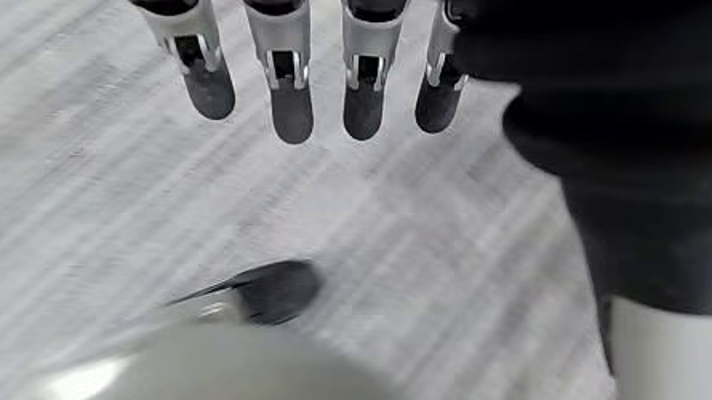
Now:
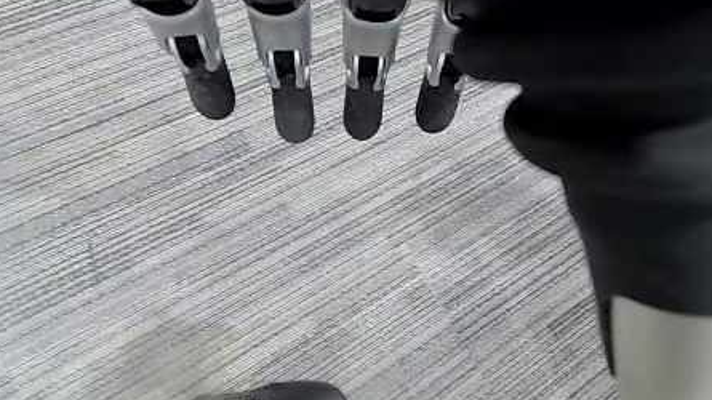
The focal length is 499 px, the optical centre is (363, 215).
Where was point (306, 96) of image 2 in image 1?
on the gripper
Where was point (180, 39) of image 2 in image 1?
on the gripper
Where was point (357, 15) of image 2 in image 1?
on the gripper
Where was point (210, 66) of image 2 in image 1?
on the gripper
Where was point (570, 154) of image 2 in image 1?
on the gripper
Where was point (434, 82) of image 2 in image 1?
on the gripper
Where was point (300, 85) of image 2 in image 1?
on the gripper
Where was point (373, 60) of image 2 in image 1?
on the gripper
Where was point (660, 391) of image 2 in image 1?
on the gripper
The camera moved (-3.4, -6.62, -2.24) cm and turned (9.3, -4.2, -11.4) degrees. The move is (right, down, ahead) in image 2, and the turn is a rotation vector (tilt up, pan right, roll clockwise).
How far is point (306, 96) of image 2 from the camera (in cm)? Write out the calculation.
Match in image 1: it moves with the camera, so can't triangulate
Estimated depth ≈ 18.8 cm
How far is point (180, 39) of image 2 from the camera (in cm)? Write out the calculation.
Match in image 1: it moves with the camera, so can't triangulate
Estimated depth ≈ 13.6 cm
